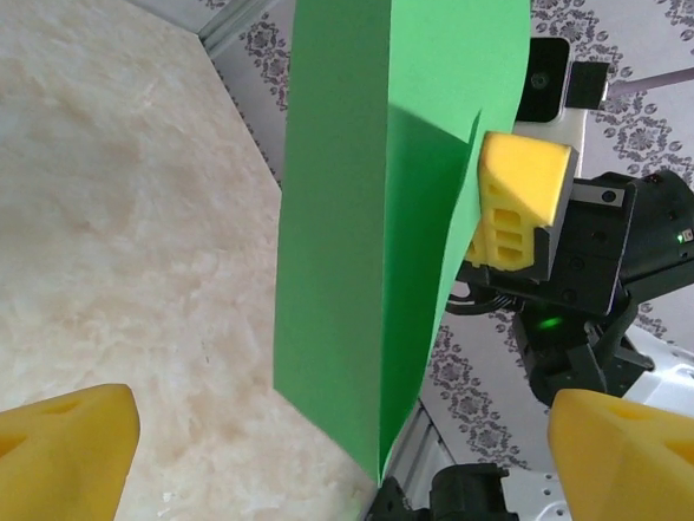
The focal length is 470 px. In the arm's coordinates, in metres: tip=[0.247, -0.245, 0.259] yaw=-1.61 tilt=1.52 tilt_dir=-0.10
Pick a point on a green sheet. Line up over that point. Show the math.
Green sheet: at (408, 63)
Spot straight below the gripper: below the image
Offset right in the image ≈ -0.035 m
Offset up in the image ≈ 0.060 m
Image right, in the arm's axes = (cos(yaw), sin(yaw)) = (cos(-1.61), sin(-1.61)) = (-0.039, -0.999)
Image up, in the arm's axes = (-sin(yaw), cos(yaw)) = (0.999, -0.039)
Move = offset right × image right + offset up × image up = -0.035 × (-0.039, -0.999) + 0.060 × (0.999, -0.039) = (0.061, 0.033) m
Target = tip + move = (0.247, -0.245) + (0.061, 0.033) = (0.308, -0.212) m
Length of the move = √(0.061² + 0.033²) = 0.069 m
Already lined up (within 0.02 m)? 0.069 ≥ 0.02, so no
